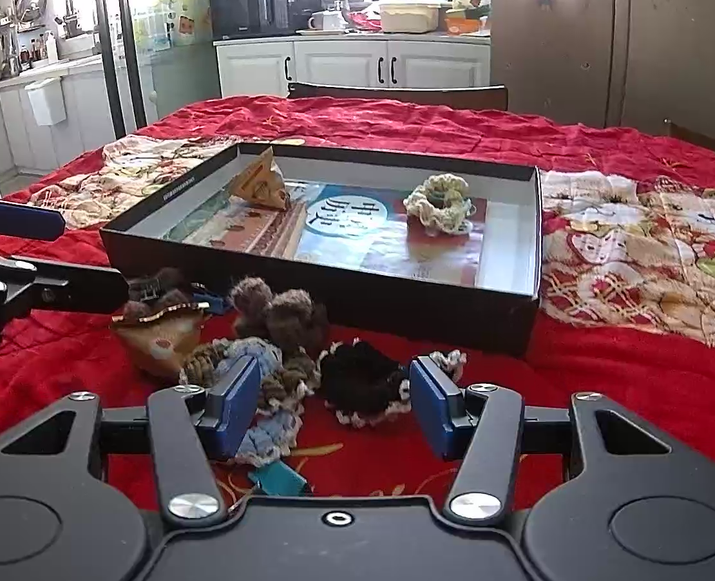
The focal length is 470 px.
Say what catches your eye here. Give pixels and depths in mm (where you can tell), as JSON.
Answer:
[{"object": "cream scrunchie", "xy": [440, 204], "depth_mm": 409}, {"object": "black shallow box", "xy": [327, 257]}, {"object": "triangular paper packet", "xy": [263, 189], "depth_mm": 417}, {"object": "red-covered worktop", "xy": [661, 392], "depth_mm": 229}]

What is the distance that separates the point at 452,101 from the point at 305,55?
4.358 ft

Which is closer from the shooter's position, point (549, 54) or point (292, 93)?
point (292, 93)

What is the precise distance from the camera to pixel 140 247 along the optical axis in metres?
0.33

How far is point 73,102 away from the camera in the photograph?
239.8 cm

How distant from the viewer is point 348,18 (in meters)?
1.95

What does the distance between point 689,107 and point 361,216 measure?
136.5 centimetres

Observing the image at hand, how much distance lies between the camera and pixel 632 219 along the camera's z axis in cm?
40.0

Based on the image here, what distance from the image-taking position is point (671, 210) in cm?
40.8

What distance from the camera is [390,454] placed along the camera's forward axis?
0.708 ft

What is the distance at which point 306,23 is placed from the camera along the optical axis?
6.609 feet

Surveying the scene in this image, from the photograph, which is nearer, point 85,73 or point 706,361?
point 706,361

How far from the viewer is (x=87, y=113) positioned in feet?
7.83

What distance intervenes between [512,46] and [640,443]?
152.6 centimetres

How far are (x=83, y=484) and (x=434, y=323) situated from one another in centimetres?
23.3

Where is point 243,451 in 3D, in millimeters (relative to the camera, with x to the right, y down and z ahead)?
(-50, 72, 201)

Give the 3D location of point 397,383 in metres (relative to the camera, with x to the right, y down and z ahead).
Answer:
(0.019, 0.044, 0.223)

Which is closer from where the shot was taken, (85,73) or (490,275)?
(490,275)
